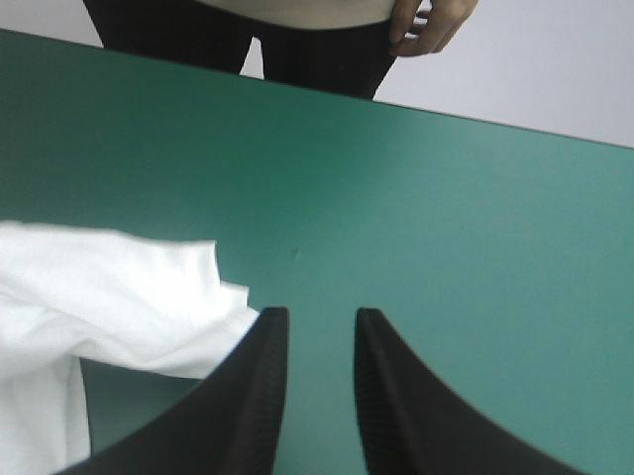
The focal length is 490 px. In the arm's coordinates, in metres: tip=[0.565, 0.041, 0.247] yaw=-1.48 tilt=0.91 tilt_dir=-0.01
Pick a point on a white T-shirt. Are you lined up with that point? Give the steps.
White T-shirt: pixel (287, 17)
Going straight down, the gripper lands at: (273, 431)
Offset right in the image ≈ -0.009 m (as if seen from straight overhead; perspective puts the point's pixel right of the landing spot)
Offset up in the image ≈ 0.367 m
Image right, in the arm's axes = (cos(yaw), sin(yaw)) = (cos(-1.48), sin(-1.48)) = (0.091, -0.996)
Image up, in the arm's axes = (-sin(yaw), cos(yaw)) = (0.996, 0.091)
Move = offset right × image right + offset up × image up = -0.009 × (0.091, -0.996) + 0.367 × (0.996, 0.091) = (0.365, 0.042) m
Target = tip + move = (0.565, 0.041) + (0.365, 0.042) = (0.930, 0.083) m
Distance to move = √(0.365² + 0.042²) = 0.367 m
Lined up (within 0.02 m)? 0.367 ≥ 0.02, so no
